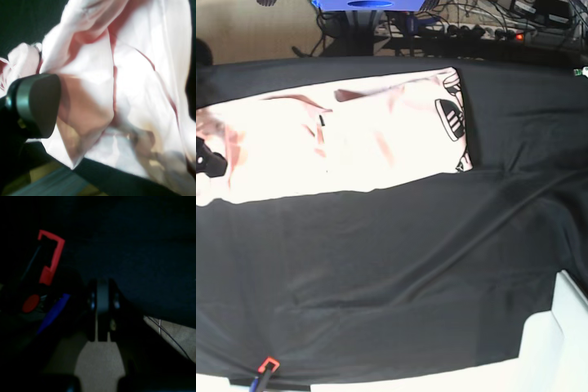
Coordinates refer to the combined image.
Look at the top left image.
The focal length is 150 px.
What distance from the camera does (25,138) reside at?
7.3 cm

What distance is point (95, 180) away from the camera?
22.0cm

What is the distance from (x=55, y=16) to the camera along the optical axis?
0.194 meters

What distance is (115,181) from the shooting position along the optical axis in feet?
0.614

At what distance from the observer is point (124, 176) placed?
169 mm

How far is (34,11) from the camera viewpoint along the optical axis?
231 millimetres

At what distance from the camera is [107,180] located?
0.653 feet

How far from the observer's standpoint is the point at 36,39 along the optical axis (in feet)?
0.808

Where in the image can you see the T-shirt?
(132, 89)
